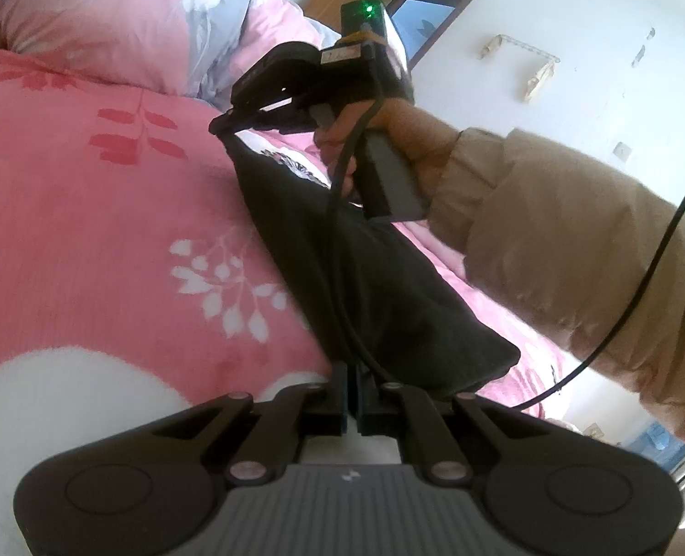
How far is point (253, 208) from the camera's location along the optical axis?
258 millimetres

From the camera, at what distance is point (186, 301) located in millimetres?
142

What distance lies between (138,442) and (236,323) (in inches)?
3.63

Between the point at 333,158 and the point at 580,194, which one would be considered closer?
the point at 580,194

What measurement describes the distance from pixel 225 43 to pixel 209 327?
1.697 feet

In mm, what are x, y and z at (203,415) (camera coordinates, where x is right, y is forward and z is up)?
(-38, 82, -37)

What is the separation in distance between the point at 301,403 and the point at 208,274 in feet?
0.340

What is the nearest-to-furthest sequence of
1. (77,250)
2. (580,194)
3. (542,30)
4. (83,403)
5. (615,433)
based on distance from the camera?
(83,403) < (77,250) < (580,194) < (615,433) < (542,30)

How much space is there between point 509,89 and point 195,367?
2095 mm

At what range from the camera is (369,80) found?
21.1 cm

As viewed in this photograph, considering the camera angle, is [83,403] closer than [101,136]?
Yes

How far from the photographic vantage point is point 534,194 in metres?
0.165

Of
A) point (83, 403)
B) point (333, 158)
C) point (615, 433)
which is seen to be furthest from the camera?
point (615, 433)

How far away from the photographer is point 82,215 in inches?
5.35

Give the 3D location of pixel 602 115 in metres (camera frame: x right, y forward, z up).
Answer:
(1.337, 1.231, 0.863)

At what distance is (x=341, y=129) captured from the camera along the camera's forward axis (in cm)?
22.4

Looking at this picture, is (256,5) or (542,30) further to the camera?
(542,30)

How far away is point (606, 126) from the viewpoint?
122.1cm

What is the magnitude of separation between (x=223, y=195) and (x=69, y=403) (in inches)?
8.91

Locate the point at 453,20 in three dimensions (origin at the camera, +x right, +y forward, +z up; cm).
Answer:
(77.7, 183.3, 185.9)

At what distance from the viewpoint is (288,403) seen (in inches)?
3.57

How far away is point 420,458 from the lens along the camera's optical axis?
64mm

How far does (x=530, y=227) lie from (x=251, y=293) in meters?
0.158
